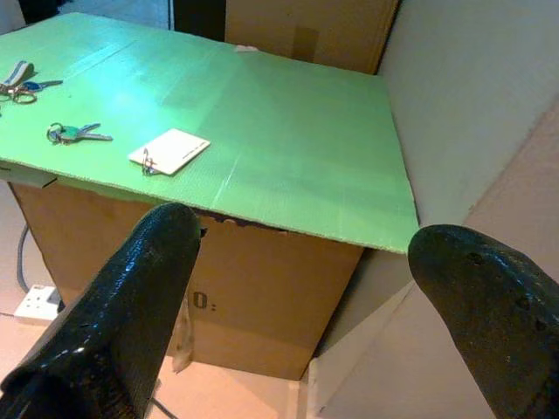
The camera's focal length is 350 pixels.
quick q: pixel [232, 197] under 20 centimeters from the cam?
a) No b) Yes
a)
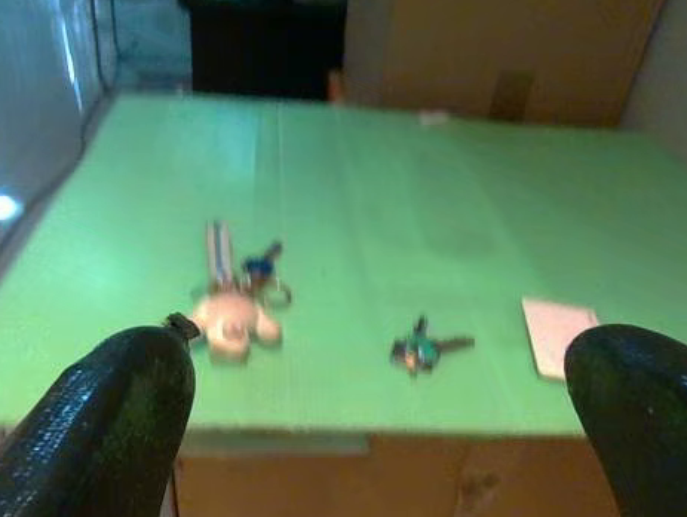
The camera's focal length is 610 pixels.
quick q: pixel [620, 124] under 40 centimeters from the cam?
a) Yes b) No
b)
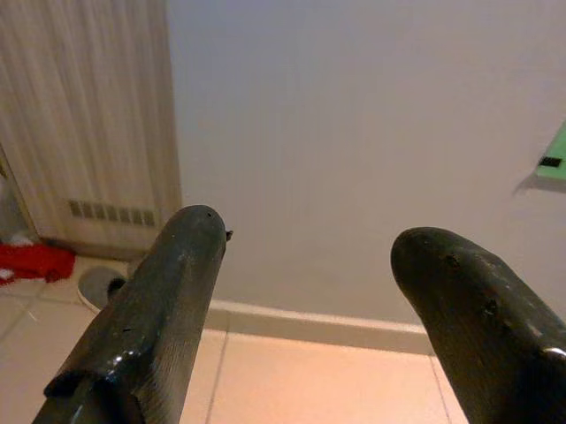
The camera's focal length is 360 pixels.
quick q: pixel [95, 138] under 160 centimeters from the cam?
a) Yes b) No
a)
